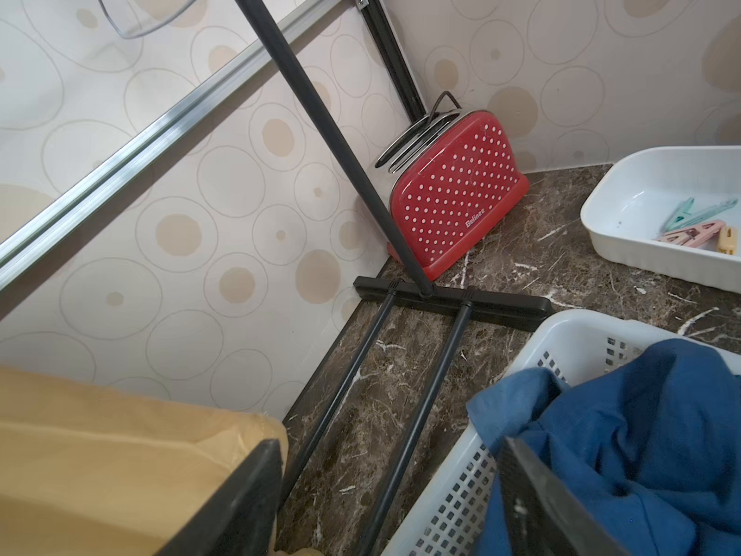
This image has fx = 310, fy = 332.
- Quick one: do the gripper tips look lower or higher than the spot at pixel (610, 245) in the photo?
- In the photo, the gripper tips appear lower than the spot at pixel (610, 245).
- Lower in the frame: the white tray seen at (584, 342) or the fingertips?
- The fingertips are lower in the frame.
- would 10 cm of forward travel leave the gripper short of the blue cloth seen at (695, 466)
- Nope.
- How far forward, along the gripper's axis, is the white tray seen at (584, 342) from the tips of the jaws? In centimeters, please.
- The forward distance from the fingertips along the gripper's pointing direction to the white tray seen at (584, 342) is 18.5 cm.
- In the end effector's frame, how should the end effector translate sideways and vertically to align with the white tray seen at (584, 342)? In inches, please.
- The alignment correction needed for the white tray seen at (584, 342) in the tool frame is 7.5 in to the right and 4.1 in down.
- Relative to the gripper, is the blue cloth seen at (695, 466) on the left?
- Nope.
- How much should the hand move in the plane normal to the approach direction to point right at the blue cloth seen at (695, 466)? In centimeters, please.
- In the gripper's own frame, pointing the fingers straight at the blue cloth seen at (695, 466) calls for a shift of 18.0 cm to the right and 8.8 cm down.
